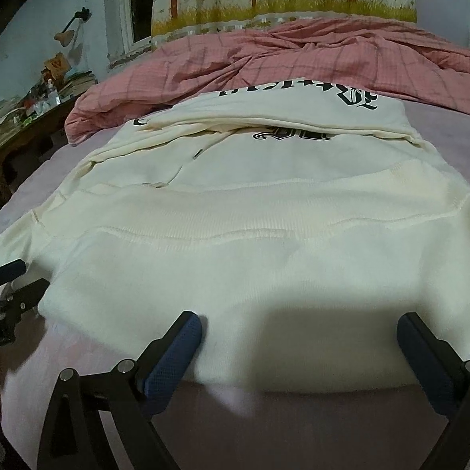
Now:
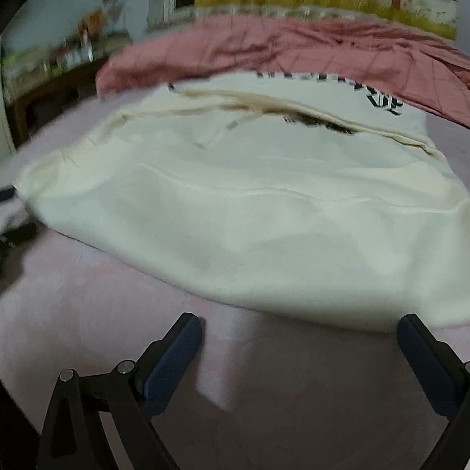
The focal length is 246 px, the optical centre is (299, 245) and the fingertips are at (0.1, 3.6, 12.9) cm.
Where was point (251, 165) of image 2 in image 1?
[216, 201]
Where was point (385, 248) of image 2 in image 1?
[389, 280]
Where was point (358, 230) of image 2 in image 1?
[351, 263]
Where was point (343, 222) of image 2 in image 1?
[335, 257]
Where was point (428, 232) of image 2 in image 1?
[434, 246]
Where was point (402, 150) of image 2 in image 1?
[387, 148]
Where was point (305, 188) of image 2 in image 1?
[284, 220]
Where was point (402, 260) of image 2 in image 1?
[410, 289]
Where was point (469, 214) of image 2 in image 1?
out of view
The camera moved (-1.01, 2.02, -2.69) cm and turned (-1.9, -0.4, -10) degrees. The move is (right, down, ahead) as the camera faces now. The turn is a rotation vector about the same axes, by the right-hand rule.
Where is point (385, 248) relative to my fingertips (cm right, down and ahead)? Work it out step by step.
In image 1: (389, 280)
Lens distortion: small
Without the rotation = (389, 280) rotated by (1.9, 0.4, 10) degrees = (384, 287)
Parallax in y = 287 - 248 = 39 px
Pixels from centre = 287 - 245 = 42 px
Depth = (focal length * move down - pixels from centre * move ahead) / parallax = (246 * 2.02 - 42 * (-2.69)) / 39 = (496.92 - (-112.98)) / 39 = 609.9 / 39 = 15.6 cm
Right of the camera ~ 5.7 cm
Down from the camera ~ 0.2 cm
From the fingertips = (right, down, depth) - fingertips = (5.7, 0.2, 15.6) - (0.1, 3.6, 12.9) = (5.6, -3.4, 2.7) cm
Would closing now pinch that exact spot? no
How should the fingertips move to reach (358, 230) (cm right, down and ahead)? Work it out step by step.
In image 1: (351, 263)
Lens distortion: small
Without the rotation = (351, 263) rotated by (1.9, 0.4, 10) degrees = (349, 264)
Parallax in y = 264 - 230 = 34 px
Pixels from centre = 264 - 245 = 19 px
Depth = (focal length * move down - pixels from centre * move ahead) / parallax = (246 * 2.02 - 19 * (-2.69)) / 34 = (496.92 - (-51.11)) / 34 = 548.03 / 34 = 16.1 cm
Right of the camera = (x - centre x) * depth / focal length = (358 - 299) * 16.1 / 246 = 3.9 cm
Down from the camera = (y - centre y) * depth / focal length = (230 - 245) * 16.1 / 246 = -1.0 cm
From the fingertips = (right, down, depth) - fingertips = (3.9, -1.0, 16.1) - (0.1, 3.6, 12.9) = (3.8, -4.6, 3.2) cm
Would closing now pinch that exact spot? no
